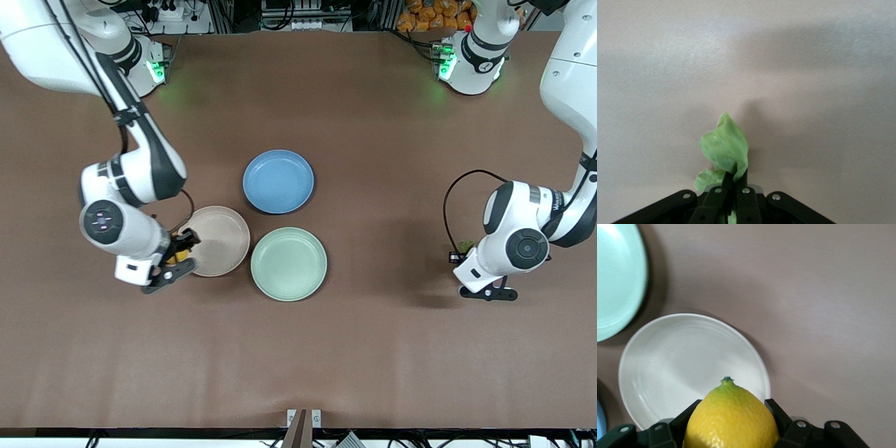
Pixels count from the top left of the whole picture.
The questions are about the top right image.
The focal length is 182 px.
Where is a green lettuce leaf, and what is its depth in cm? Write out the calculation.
Position in the image: (726, 151)
Edges: (701, 150), (747, 155)
Apparent span = √((747 - 701)² + (155 - 150)²) = 46 px
Actual span ≈ 3.4 cm
Distance = focal length · actual span / apparent span = 182 · 3.4 / 46 = 13.5 cm
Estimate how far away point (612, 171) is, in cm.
20.1
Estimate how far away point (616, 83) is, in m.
0.165
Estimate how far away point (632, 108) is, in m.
0.172
